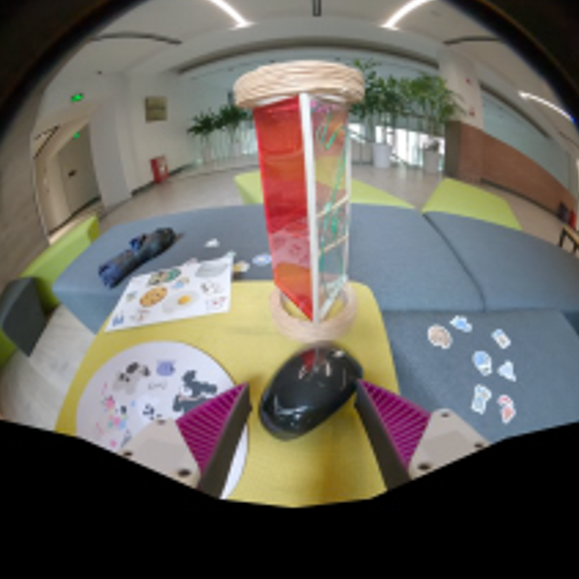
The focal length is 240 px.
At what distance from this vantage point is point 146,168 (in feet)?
12.728

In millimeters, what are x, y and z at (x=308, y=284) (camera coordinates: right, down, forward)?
(17, -5, 215)

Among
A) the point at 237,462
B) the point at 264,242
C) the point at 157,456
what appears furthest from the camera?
the point at 264,242

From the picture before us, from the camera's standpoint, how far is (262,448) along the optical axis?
0.542 feet

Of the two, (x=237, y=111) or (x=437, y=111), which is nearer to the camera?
(x=437, y=111)

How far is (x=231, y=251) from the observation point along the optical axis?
1.688ft

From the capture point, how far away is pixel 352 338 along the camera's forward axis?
26.2 centimetres

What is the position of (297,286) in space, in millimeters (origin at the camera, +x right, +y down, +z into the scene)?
(8, -3, 238)

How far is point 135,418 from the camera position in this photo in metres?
0.176

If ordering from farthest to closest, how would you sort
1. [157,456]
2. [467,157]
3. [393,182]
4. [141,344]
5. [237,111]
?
[237,111]
[467,157]
[393,182]
[141,344]
[157,456]

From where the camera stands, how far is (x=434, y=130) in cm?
299.5

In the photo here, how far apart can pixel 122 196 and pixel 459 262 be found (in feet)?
17.033

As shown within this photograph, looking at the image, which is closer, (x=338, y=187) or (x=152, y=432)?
(x=152, y=432)

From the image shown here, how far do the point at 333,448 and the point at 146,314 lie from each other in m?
0.298

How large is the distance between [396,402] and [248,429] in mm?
130

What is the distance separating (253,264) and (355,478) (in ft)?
1.306

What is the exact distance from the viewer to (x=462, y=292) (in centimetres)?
36.3

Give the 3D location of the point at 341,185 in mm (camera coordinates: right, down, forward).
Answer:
(47, -94, 199)

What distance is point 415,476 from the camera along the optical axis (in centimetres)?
5.2

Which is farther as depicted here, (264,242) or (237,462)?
(264,242)

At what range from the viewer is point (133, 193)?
12.120 ft

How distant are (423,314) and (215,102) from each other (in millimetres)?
7055

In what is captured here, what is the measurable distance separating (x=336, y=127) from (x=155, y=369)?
0.973 ft
